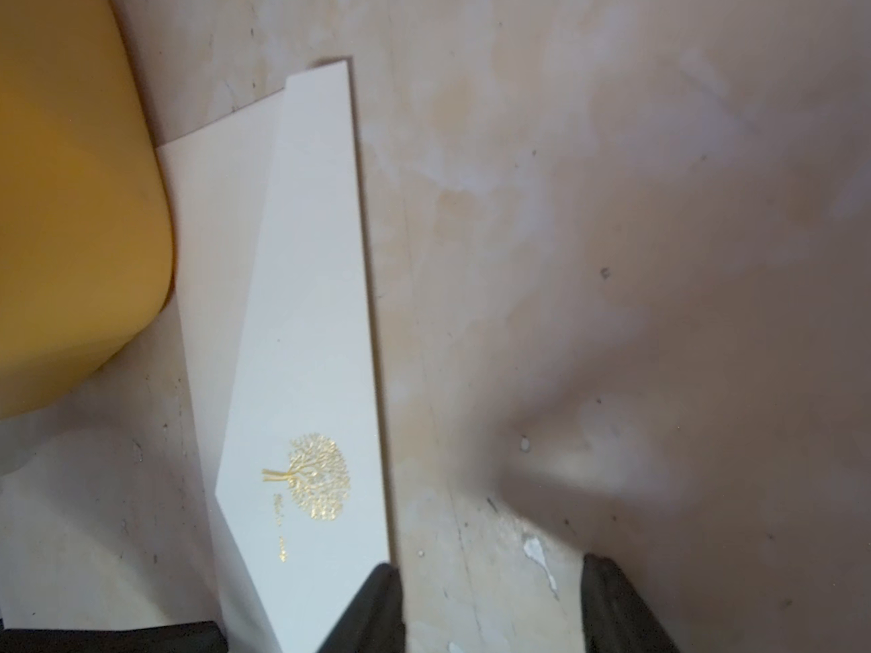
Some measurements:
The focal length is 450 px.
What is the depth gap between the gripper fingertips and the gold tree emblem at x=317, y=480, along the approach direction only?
5 centimetres.

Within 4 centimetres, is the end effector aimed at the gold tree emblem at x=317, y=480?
No.

